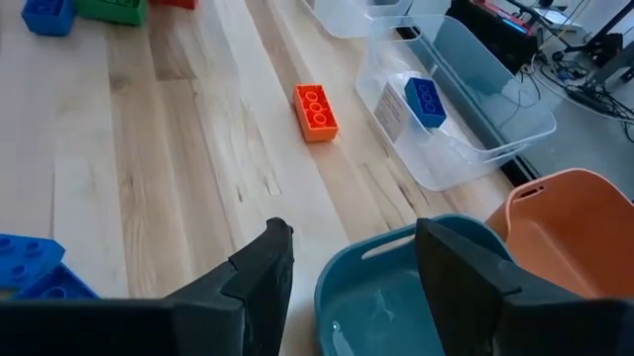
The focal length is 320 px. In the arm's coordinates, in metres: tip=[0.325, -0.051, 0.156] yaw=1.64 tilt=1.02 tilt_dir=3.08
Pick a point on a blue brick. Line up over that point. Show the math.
Blue brick: at (32, 255)
Going straight down, the gripper lands at: (290, 335)
Offset right in the image ≈ -0.173 m
Offset up in the image ≈ 0.033 m
Image right, in the arm's axes = (cos(yaw), sin(yaw)) = (cos(1.64), sin(1.64)) = (-0.069, 0.998)
Image up, in the arm's axes = (-sin(yaw), cos(yaw)) = (-0.998, -0.069)
Move = offset right · image right + offset up · image up = -0.173 · (-0.069, 0.998) + 0.033 · (-0.998, -0.069) = (-0.021, -0.175) m
Goal = tip + move = (0.325, -0.051) + (-0.021, -0.175) = (0.304, -0.226) m
Distance to move = √((-0.021)² + (-0.175)²) = 0.176 m
Lined up before moving (within 0.02 m)? 0.176 ≥ 0.02, so no
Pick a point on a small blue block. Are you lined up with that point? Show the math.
Small blue block: at (421, 93)
Going straight down, the gripper lands at: (290, 335)
Offset right in the image ≈ 0.136 m
Offset up in the image ≈ 0.271 m
Image right, in the arm's axes = (cos(yaw), sin(yaw)) = (cos(1.64), sin(1.64)) = (-0.069, 0.998)
Image up, in the arm's axes = (-sin(yaw), cos(yaw)) = (-0.998, -0.069)
Move = offset right · image right + offset up · image up = 0.136 · (-0.069, 0.998) + 0.271 · (-0.998, -0.069) = (-0.280, 0.117) m
Goal = tip + move = (0.325, -0.051) + (-0.280, 0.117) = (0.045, 0.066) m
Distance to move = √((-0.280)² + 0.117²) = 0.303 m
Lined up (within 0.02 m)? 0.303 ≥ 0.02, so no
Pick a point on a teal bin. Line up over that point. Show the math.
Teal bin: at (374, 320)
Going straight down, the gripper lands at: (290, 335)
Offset right in the image ≈ 0.065 m
Offset up in the image ≈ 0.014 m
Image right, in the arm's axes = (cos(yaw), sin(yaw)) = (cos(1.64), sin(1.64)) = (-0.069, 0.998)
Image up, in the arm's axes = (-sin(yaw), cos(yaw)) = (-0.998, -0.069)
Move = offset right · image right + offset up · image up = 0.065 · (-0.069, 0.998) + 0.014 · (-0.998, -0.069) = (-0.018, 0.064) m
Goal = tip + move = (0.325, -0.051) + (-0.018, 0.064) = (0.307, 0.013) m
Distance to move = √((-0.018)² + 0.064²) = 0.066 m
Lined up before moving (within 0.02 m)? 0.066 ≥ 0.02, so no
